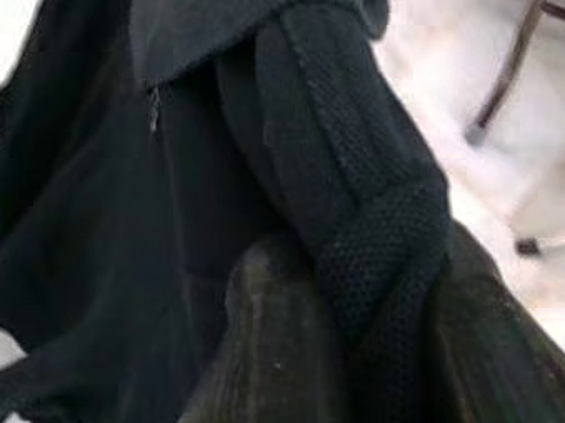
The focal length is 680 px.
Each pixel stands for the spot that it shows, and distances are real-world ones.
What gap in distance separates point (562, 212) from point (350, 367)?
1.104m

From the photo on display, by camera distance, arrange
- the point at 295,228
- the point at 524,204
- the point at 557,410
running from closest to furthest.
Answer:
the point at 557,410 → the point at 295,228 → the point at 524,204

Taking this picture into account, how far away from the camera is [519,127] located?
3.628ft

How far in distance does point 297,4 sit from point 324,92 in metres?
0.016

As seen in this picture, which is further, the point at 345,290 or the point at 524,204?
the point at 524,204

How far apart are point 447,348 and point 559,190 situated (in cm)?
111.6

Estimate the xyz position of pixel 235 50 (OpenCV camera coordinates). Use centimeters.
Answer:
(-0.7, -2.4, 10.0)

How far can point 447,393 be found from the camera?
0.199 ft

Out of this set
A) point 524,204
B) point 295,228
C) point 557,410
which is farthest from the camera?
point 524,204

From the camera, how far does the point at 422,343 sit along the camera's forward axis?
0.068 metres

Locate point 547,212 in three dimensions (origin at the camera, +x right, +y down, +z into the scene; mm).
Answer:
(414, 2, 1075)

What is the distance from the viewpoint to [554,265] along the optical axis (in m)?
1.052

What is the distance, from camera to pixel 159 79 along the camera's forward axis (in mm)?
120

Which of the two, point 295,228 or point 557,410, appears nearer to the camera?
point 557,410

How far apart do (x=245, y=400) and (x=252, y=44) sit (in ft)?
0.183

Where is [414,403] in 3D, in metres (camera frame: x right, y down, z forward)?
(0.013, 0.019, 0.066)

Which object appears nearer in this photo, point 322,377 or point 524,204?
point 322,377

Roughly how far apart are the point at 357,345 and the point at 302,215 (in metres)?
0.017

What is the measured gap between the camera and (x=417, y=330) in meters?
0.068

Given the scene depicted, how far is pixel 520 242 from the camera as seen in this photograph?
1040mm

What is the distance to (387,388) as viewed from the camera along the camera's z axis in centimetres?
6.7

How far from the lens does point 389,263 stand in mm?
71
